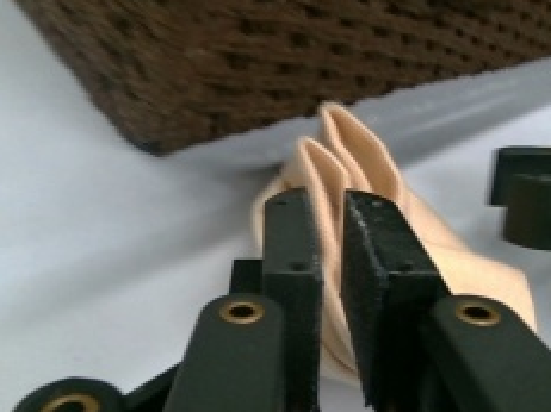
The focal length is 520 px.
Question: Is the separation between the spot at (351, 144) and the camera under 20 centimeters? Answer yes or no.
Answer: yes

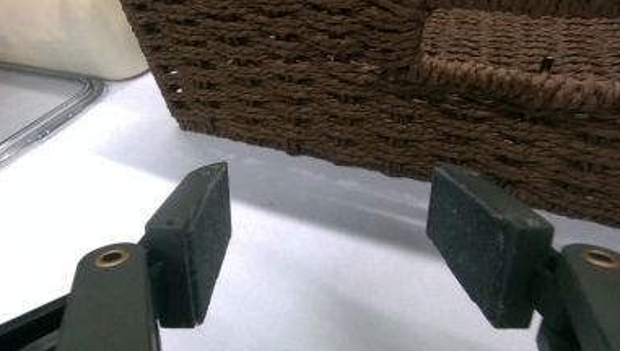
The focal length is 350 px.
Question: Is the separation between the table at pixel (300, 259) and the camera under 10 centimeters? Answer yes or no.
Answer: no

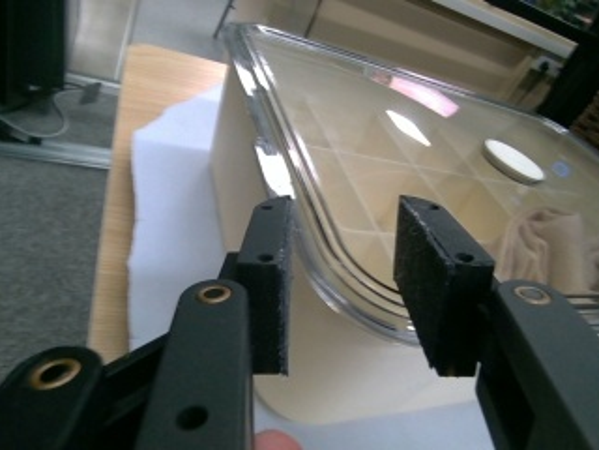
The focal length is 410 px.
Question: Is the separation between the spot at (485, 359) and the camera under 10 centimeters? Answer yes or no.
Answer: yes

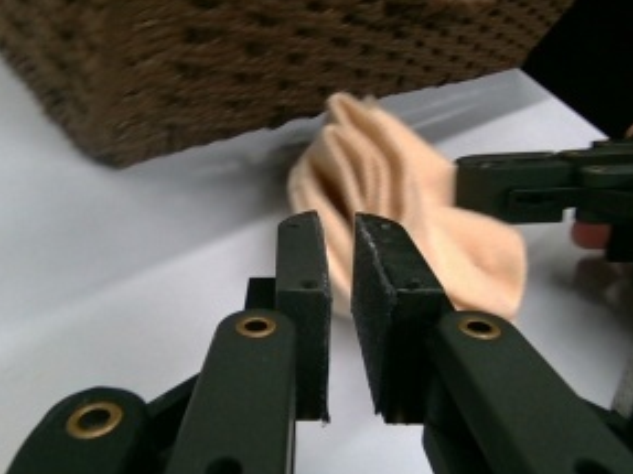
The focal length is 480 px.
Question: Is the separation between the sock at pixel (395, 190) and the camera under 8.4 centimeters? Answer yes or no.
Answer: no

